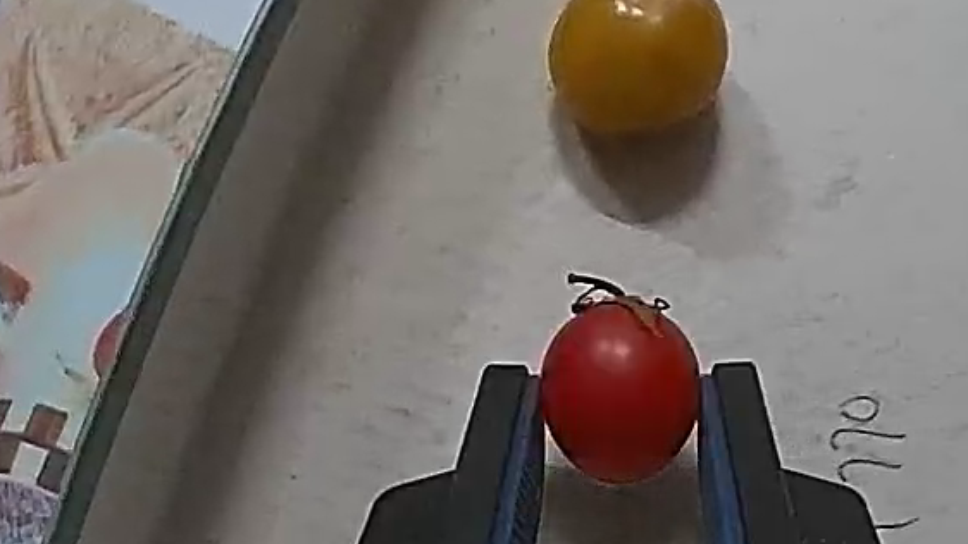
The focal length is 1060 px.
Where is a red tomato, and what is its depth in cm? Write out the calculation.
Pixel: (620, 388)
Edge pixels: (589, 476), (651, 299)
Apparent size = sqrt((651 - 589)^2 + (476 - 299)^2) = 188 px
Real size: about 2.1 cm
Distance from the camera = focal length * real size / apparent size = 1060 * 2.1 / 188 = 11.8 cm
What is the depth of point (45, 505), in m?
0.13
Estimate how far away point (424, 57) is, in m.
0.15
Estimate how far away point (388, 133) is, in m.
0.15
